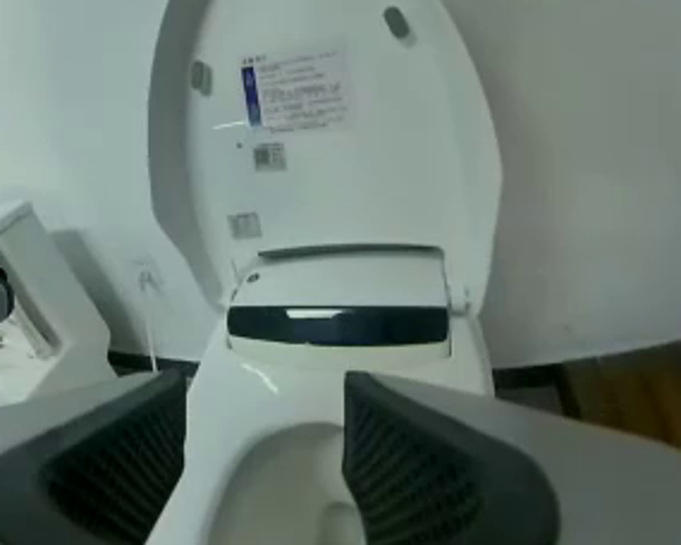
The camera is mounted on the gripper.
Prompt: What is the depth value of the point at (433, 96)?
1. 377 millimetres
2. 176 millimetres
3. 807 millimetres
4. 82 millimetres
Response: 1.

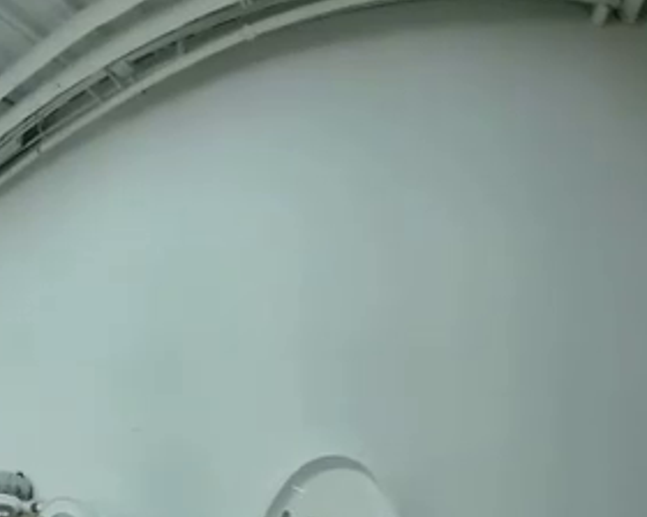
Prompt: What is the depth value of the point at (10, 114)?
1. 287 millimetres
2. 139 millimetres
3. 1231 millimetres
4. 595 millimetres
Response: 3.

